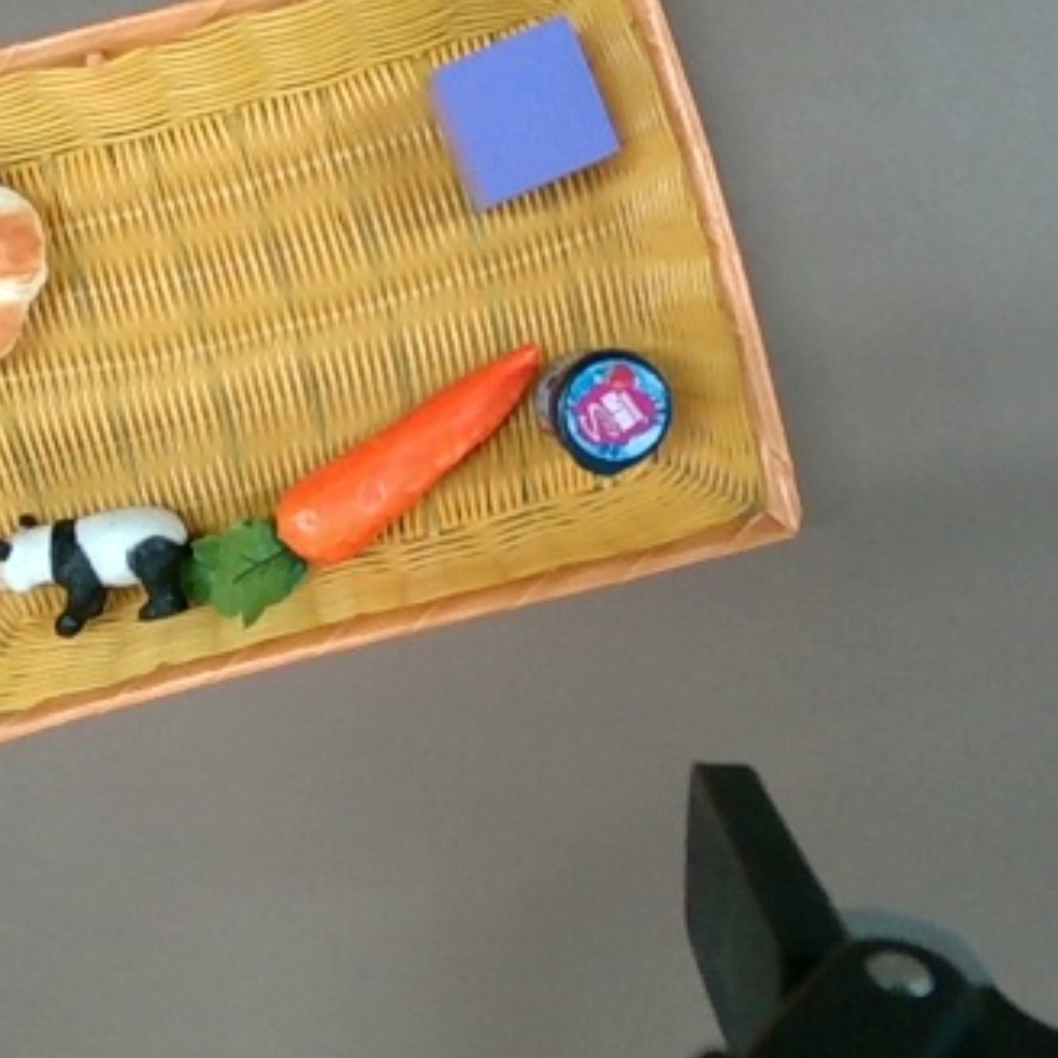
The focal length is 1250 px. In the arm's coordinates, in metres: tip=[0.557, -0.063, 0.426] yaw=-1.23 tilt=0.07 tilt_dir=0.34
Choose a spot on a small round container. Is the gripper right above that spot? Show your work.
Small round container: pixel (604, 401)
Where the gripper would land: (377, 487)
Gap right in the image ≈ 0.093 m
Gap up in the image ≈ 0.038 m
Image right, in the arm's axes = (cos(yaw), sin(yaw)) = (cos(-1.23), sin(-1.23)) = (0.334, -0.942)
Image up, in the arm's axes = (-sin(yaw), cos(yaw)) = (0.942, 0.334)
Move = gap right × image right + gap up × image up = 0.093 × (0.334, -0.942) + 0.038 × (0.942, 0.334) = (0.067, -0.075) m
Target = tip + move = (0.557, -0.063) + (0.067, -0.075) = (0.624, -0.138) m
Distance to move = √(0.067² + (-0.075)²) = 0.101 m
Lined up (within 0.02 m)? 0.101 ≥ 0.02, so no
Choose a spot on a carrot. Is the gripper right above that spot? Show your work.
Carrot: pixel (340, 504)
Where the gripper would land: (377, 487)
Gap right in the image ≈ -0.016 m
Gap up in the image ≈ -0.007 m
Image right, in the arm's axes = (cos(yaw), sin(yaw)) = (cos(-1.23), sin(-1.23)) = (0.334, -0.942)
Image up, in the arm's axes = (-sin(yaw), cos(yaw)) = (0.942, 0.334)
Move = gap right × image right + gap up × image up = -0.016 × (0.334, -0.942) + (-0.007) × (0.942, 0.334) = (-0.012, 0.013) m
Target = tip + move = (0.557, -0.063) + (-0.012, 0.013) = (0.545, -0.050) m
Distance to move = √((-0.012)² + 0.013²) = 0.018 m
Lined up (within 0.02 m)? 0.018 < 0.02, so yes
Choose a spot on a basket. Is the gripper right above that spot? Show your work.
Basket: pixel (275, 269)
Where the gripper would land: (377, 487)
Gap right in the image ≈ -0.046 m
Gap up in the image ≈ 0.098 m
Image right, in the arm's axes = (cos(yaw), sin(yaw)) = (cos(-1.23), sin(-1.23)) = (0.334, -0.942)
Image up, in the arm's axes = (-sin(yaw), cos(yaw)) = (0.942, 0.334)
Move = gap right × image right + gap up × image up = -0.046 × (0.334, -0.942) + 0.098 × (0.942, 0.334) = (0.077, 0.076) m
Target = tip + move = (0.557, -0.063) + (0.077, 0.076) = (0.634, 0.013) m
Distance to move = √(0.077² + 0.076²) = 0.108 m
Lined up (within 0.02 m)? 0.108 ≥ 0.02, so no
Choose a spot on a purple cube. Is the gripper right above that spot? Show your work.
Purple cube: pixel (520, 101)
Where the gripper would land: (377, 487)
Gap right in the image ≈ 0.063 m
Gap up in the image ≈ 0.162 m
Image right, in the arm's axes = (cos(yaw), sin(yaw)) = (cos(-1.23), sin(-1.23)) = (0.334, -0.942)
Image up, in the arm's axes = (-sin(yaw), cos(yaw)) = (0.942, 0.334)
Move = gap right × image right + gap up × image up = 0.063 × (0.334, -0.942) + 0.162 × (0.942, 0.334) = (0.174, -0.005) m
Target = tip + move = (0.557, -0.063) + (0.174, -0.005) = (0.731, -0.068) m
Distance to move = √(0.174² + (-0.005)²) = 0.174 m
Lined up (within 0.02 m)? 0.174 ≥ 0.02, so no
